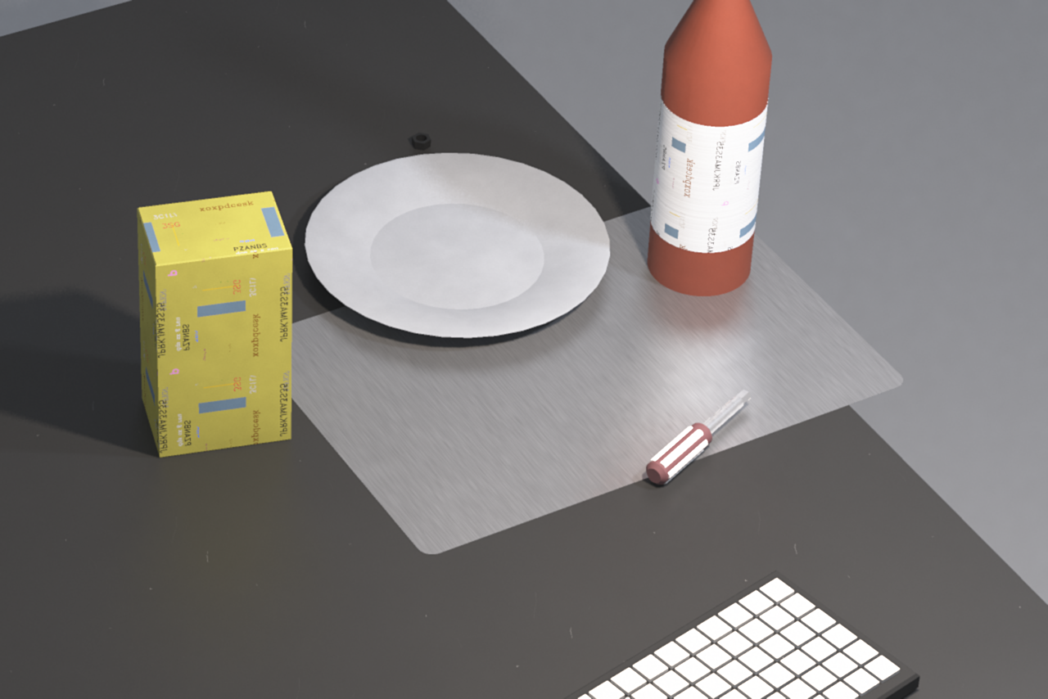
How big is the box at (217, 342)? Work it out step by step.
Physical span: about 17.6 cm
Edges: (213, 198), (220, 447)
Span in the image = sqrt((220 - 213)^2 + (447 - 198)^2) = 249 px
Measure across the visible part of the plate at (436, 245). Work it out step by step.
Physical span: about 22.1 cm
Edges: (305, 245), (609, 245)
Span in the image = 609 - 305 = 304 px
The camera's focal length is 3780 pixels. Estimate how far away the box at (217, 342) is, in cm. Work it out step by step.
Distance = focal length * physical span / span in the image = 3780 * 17.6 / 249 = 267.2 cm
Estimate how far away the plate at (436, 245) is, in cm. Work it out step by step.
Distance = focal length * physical span / span in the image = 3780 * 22.1 / 304 = 274.8 cm
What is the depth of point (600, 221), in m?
2.771
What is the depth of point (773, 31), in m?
4.139
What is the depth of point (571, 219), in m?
2.777
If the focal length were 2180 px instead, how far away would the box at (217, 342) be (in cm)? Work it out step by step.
Distance = focal length * physical span / span in the image = 2180 * 17.6 / 249 = 154.1 cm
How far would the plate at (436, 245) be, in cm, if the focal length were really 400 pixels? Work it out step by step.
Distance = focal length * physical span / span in the image = 400 * 22.1 / 304 = 29.1 cm
